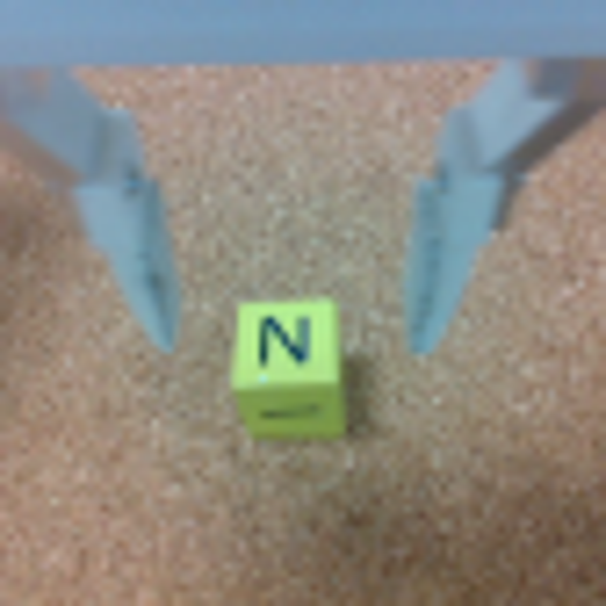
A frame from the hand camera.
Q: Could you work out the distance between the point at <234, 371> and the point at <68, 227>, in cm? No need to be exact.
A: 14
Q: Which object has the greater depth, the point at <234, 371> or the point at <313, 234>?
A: point at <313, 234>
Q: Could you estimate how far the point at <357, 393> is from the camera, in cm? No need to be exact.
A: 28
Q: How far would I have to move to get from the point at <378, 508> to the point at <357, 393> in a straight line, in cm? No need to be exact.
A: 4
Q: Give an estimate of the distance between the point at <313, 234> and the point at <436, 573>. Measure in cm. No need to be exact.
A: 15
